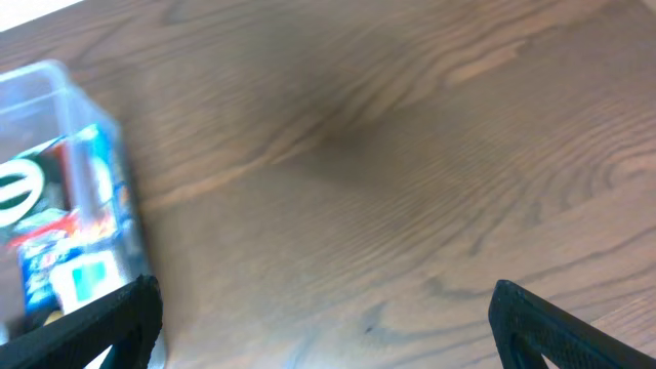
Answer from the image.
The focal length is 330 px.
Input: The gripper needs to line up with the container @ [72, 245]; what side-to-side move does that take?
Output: 235 mm left.
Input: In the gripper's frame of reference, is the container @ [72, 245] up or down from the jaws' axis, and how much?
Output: 108 mm down.
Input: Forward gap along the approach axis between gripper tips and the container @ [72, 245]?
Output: About 180 mm.
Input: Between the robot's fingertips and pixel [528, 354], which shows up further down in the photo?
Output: Pixel [528, 354].
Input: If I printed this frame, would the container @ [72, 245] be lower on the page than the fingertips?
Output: No.
